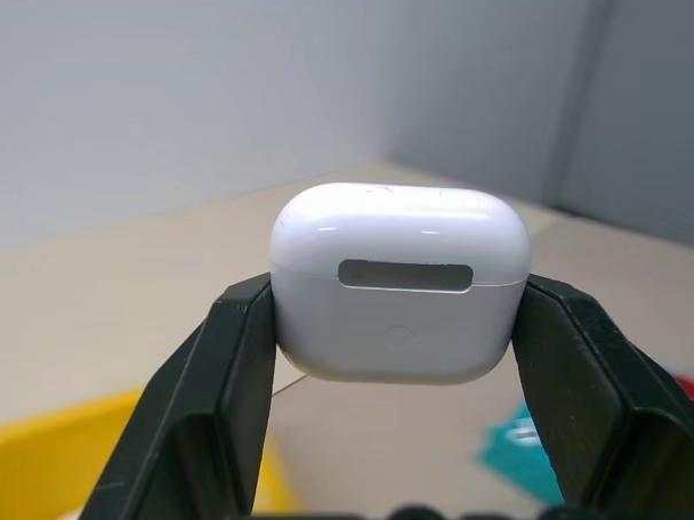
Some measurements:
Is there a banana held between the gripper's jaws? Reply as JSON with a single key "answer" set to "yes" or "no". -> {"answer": "no"}
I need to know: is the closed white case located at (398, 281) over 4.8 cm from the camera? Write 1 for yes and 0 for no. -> 1
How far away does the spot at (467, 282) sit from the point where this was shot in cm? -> Estimated at 8.2 cm.
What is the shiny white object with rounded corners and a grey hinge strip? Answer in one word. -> Case
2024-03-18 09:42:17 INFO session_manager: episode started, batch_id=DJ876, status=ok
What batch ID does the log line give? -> The batch ID is DJ876.
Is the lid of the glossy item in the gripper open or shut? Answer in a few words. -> The lid is shut.
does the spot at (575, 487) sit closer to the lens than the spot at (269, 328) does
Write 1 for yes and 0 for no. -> 1
